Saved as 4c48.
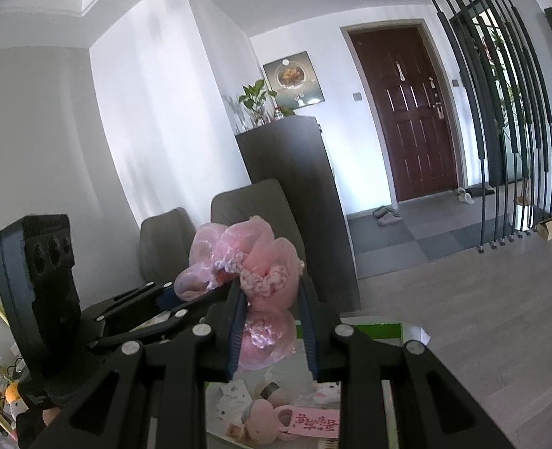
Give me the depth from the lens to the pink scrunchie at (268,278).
~0.111 meters
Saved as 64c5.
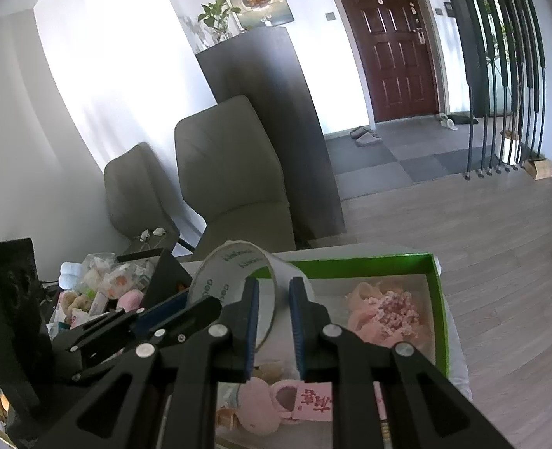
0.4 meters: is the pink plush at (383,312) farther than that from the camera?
no
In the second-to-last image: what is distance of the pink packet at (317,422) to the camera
~0.204 meters
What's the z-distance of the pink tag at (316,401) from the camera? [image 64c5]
~0.163 meters
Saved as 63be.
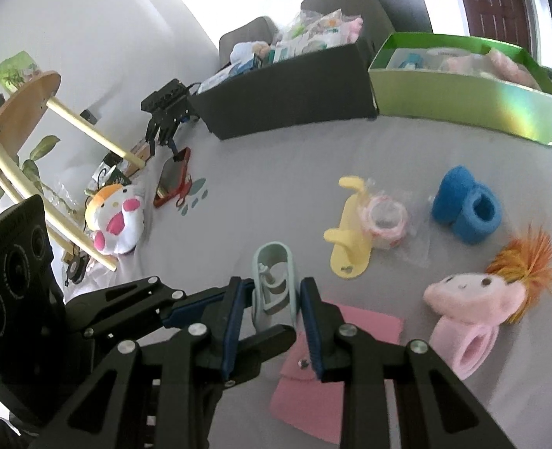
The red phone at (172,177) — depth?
~0.455 meters
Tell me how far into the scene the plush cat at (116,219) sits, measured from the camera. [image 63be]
~0.371 meters
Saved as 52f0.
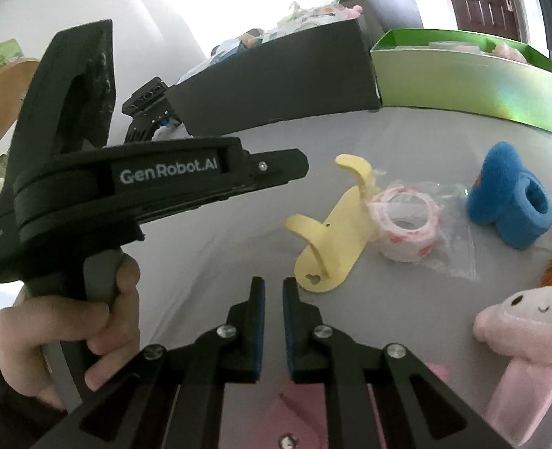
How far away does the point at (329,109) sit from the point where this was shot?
~0.265 meters
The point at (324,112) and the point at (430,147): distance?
~0.146 meters
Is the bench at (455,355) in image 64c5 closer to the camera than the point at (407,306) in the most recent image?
no
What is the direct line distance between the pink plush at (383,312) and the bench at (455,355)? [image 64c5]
~0.108 meters
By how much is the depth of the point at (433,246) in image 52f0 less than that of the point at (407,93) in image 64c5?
1.951 meters
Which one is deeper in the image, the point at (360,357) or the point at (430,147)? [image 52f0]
the point at (430,147)
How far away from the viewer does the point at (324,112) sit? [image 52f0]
~0.273 meters
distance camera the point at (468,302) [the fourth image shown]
~0.089 meters
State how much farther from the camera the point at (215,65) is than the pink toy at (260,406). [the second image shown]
~0.645 meters
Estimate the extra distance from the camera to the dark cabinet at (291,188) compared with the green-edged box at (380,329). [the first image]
~0.843 meters
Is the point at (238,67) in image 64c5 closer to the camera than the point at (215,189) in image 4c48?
yes
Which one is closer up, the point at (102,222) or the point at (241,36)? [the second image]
the point at (241,36)
